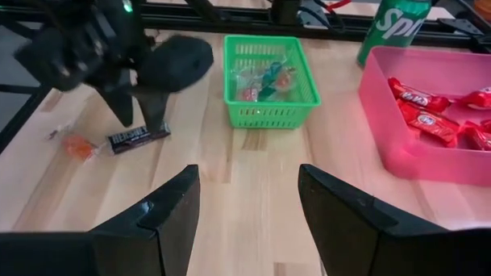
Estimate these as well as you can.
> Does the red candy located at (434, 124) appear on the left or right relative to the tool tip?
Right.
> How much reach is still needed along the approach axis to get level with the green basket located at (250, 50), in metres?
0.329 metres.
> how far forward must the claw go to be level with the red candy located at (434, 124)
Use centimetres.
22.8 centimetres.
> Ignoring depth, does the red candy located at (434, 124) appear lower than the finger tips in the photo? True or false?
False.
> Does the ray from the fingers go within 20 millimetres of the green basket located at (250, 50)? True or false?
False.
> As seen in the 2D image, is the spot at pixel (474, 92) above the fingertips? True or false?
True.
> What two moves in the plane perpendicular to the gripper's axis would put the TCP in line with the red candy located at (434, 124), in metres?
Right 0.256 metres / down 0.053 metres.
